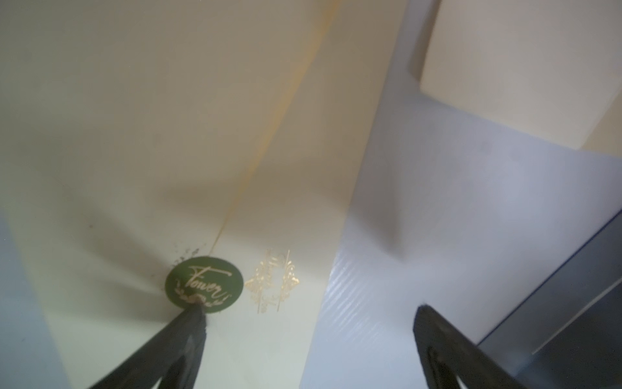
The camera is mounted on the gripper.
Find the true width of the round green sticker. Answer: Approximately 0.031 m
